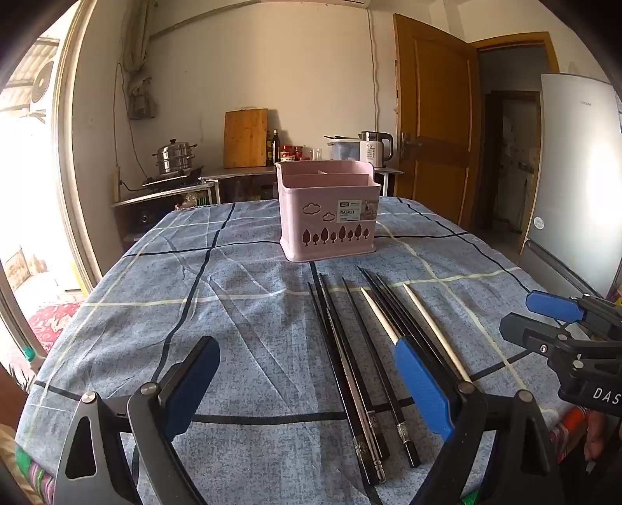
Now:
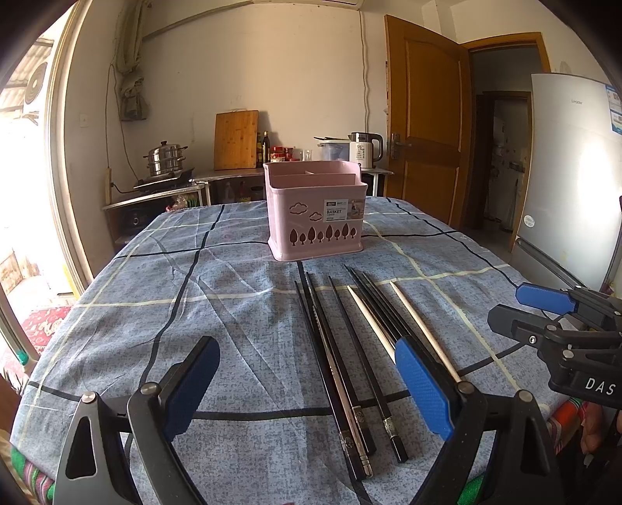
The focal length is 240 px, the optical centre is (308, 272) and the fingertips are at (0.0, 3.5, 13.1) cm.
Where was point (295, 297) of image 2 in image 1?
[308, 299]
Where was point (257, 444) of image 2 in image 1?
[271, 449]
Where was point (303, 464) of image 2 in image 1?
[317, 469]
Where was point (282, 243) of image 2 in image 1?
[295, 244]
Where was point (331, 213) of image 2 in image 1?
[344, 214]
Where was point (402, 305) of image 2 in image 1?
[415, 308]
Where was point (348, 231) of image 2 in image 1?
[361, 232]
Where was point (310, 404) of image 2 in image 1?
[324, 408]
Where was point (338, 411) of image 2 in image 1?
[352, 415]
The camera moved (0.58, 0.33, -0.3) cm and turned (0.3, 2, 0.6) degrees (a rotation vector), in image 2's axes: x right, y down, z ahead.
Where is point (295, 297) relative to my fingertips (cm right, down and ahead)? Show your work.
Match in image 1: (308, 299)
Lens distortion: small
Corrected for the turn = (308, 299) rotated by (-0.3, -2, -0.6) degrees = (300, 300)
Parallax in x = 300 - 295 = 5 px, too small to triangulate
Estimated depth ≈ 27.6 cm
Right of the camera = (x - centre x) * depth / focal length = (295 - 308) * 27.6 / 240 = -1.5 cm
Down from the camera = (y - centre y) * depth / focal length = (297 - 272) * 27.6 / 240 = 2.9 cm
Offset = (right, down, depth) - fingertips = (-1.5, 2.9, 27.6) - (0.0, 3.5, 13.1) = (-1.5, -0.6, 14.5) cm
Is that point where the fingertips would close? no
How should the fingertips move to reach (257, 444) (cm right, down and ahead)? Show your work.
Match in image 1: (271, 449)
Lens distortion: too large to triangulate
Estimated depth ≈ 12.8 cm
Right of the camera ≈ -3.4 cm
Down from the camera ≈ 11.6 cm
Offset = (right, down, depth) - fingertips = (-3.4, 11.6, 12.8) - (0.0, 3.5, 13.1) = (-3.4, 8.1, -0.3) cm
Is that point where the fingertips would close? no
